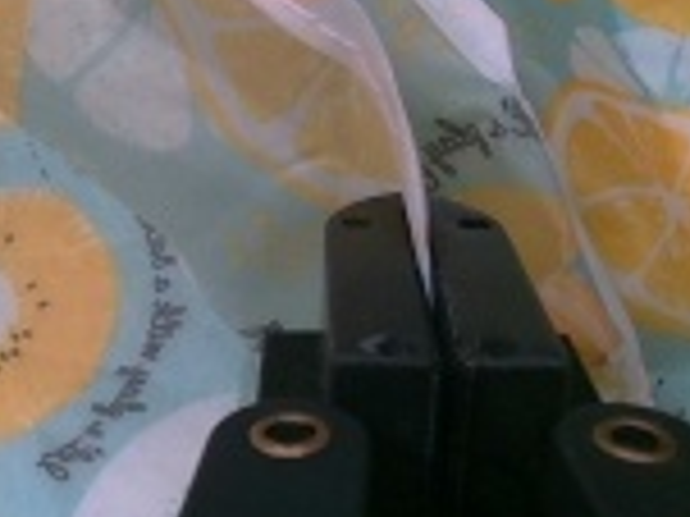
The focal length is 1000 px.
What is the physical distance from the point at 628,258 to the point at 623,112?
0.091ft

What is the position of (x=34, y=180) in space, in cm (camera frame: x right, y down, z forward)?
(-5.7, -1.4, 17.9)

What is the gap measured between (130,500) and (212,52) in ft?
0.22

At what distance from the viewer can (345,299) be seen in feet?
0.28

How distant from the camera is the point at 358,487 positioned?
6.6cm

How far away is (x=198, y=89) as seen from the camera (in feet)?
0.46

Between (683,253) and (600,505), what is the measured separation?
10.6 centimetres

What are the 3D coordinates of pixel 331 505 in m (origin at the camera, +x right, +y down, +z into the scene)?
(-0.001, 0.015, 0.064)

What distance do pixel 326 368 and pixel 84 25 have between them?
0.09 m

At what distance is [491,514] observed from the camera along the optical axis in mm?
79

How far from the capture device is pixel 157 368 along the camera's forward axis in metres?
0.16

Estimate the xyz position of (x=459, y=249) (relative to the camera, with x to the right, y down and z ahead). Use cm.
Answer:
(1.0, -0.1, 9.3)

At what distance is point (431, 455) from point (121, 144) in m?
0.09

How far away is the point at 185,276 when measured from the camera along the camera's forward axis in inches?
6.65

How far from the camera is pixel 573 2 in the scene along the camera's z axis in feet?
0.62

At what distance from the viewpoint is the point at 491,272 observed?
8.9 cm

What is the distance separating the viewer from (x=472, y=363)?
77mm
